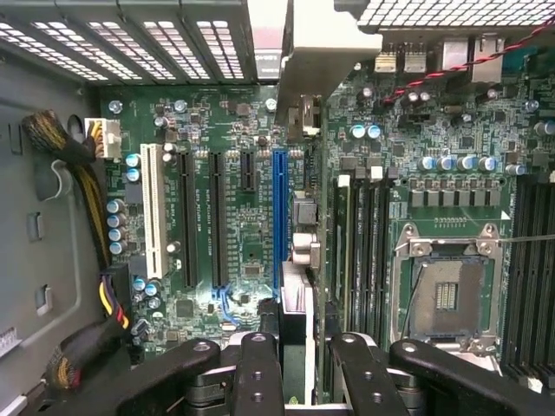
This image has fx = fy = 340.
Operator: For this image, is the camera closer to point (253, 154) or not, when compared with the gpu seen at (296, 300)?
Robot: no
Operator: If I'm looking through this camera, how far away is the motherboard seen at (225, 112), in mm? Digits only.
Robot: 219
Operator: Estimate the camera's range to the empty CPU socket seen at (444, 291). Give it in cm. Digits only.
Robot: 23.6
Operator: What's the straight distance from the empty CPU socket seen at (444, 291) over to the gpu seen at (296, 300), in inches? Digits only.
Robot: 6.2
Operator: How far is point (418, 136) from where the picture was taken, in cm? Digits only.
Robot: 22.3
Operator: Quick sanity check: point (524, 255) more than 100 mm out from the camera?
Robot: yes
